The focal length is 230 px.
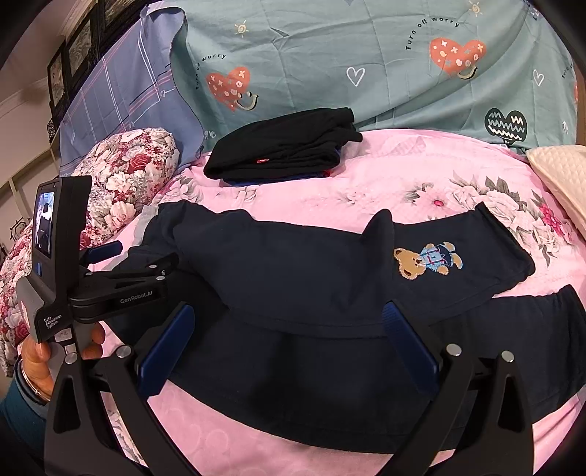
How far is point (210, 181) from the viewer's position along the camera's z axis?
0.49 meters

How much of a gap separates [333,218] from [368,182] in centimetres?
10.1

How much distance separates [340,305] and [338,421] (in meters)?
0.10

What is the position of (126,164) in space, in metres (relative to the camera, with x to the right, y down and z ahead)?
(-0.458, -0.209, 0.490)

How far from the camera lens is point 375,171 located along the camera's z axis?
0.36 meters

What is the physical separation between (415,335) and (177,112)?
0.77m

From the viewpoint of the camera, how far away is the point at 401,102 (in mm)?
398

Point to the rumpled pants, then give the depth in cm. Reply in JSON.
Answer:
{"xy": [293, 278], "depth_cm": 22.4}

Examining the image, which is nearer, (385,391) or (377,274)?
(385,391)

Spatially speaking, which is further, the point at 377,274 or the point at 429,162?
the point at 429,162

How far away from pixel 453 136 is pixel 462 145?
41 mm

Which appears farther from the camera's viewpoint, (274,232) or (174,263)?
(274,232)

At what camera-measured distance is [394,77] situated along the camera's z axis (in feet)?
1.23

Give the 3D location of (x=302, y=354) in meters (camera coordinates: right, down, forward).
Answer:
(0.010, 0.093, 0.165)

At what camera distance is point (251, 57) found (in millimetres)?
442

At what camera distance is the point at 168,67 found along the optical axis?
0.47 m

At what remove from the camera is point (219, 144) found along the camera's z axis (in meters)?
0.43

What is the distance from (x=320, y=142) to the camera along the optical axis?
0.36m
